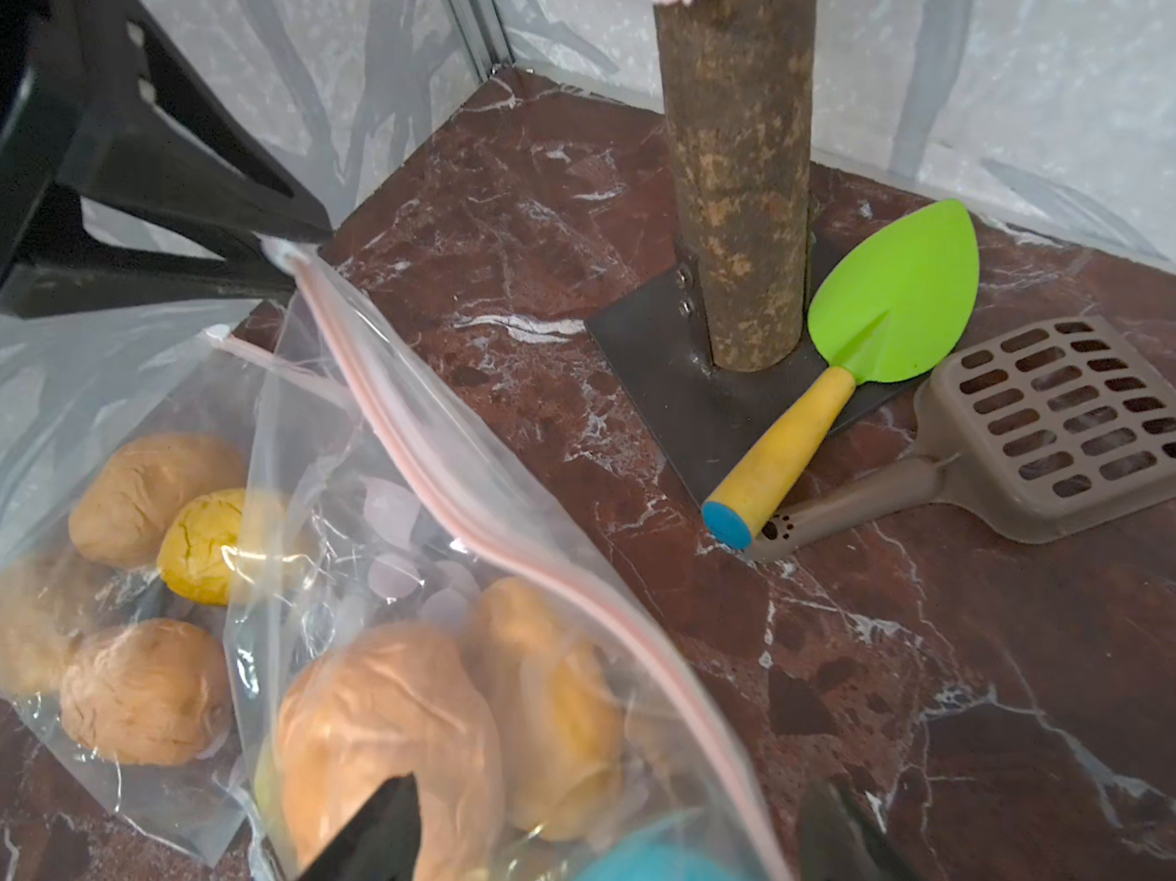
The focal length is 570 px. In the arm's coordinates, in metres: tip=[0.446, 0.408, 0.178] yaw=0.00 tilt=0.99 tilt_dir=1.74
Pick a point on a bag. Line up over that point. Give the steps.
Bag: pixel (84, 626)
Going straight down, the gripper lands at: (706, 811)
Gap right in the image ≈ -0.313 m
Gap up in the image ≈ 0.078 m
Image right, in the arm's axes = (cos(yaw), sin(yaw)) = (cos(0.00), sin(0.00)) = (1.000, 0.000)
Image up, in the arm's axes = (-sin(yaw), cos(yaw)) = (0.000, 1.000)
Move = gap right * image right + gap up * image up = -0.313 * (1.000, 0.000) + 0.078 * (0.000, 1.000) = (-0.313, 0.078) m
Target = tip + move = (0.446, 0.408) + (-0.313, 0.078) = (0.133, 0.486) m
Distance to move = sqrt((-0.313)^2 + 0.078^2) = 0.323 m
Already lined up (within 0.02 m)? 0.323 >= 0.02, so no
